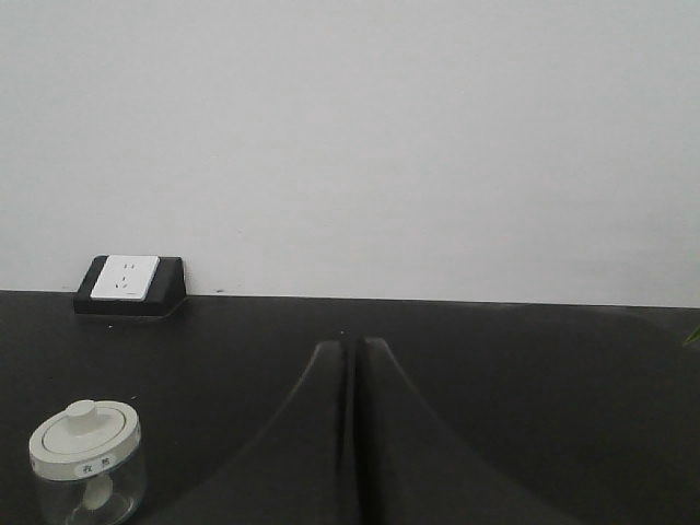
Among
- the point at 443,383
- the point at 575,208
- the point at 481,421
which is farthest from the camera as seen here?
the point at 575,208

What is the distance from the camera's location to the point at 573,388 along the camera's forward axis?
64.4 cm

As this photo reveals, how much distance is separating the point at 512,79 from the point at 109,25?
0.590 metres

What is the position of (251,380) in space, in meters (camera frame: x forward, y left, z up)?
(0.659, 0.123, -0.166)

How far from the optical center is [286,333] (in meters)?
0.779

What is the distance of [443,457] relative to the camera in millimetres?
75

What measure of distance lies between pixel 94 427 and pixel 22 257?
24.73 inches

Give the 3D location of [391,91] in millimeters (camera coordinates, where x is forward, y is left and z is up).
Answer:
(797, -58, 226)

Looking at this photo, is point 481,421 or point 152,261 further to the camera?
point 152,261

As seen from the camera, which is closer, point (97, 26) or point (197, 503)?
point (197, 503)

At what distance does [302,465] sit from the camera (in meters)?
0.073

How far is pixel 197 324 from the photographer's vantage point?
31.77 inches

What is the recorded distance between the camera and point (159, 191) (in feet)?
2.870

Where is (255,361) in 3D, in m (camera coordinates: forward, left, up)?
(0.701, 0.126, -0.153)

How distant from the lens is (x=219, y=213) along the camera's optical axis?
88.1 cm

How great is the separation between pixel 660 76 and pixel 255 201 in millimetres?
622

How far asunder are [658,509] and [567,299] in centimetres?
45.5

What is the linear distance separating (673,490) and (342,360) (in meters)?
0.513

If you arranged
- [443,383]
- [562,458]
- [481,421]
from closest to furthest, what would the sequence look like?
[562,458] < [481,421] < [443,383]

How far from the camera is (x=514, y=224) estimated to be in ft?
2.800

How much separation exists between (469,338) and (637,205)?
0.338m

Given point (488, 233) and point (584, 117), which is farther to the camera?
point (488, 233)

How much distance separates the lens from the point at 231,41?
2.585ft
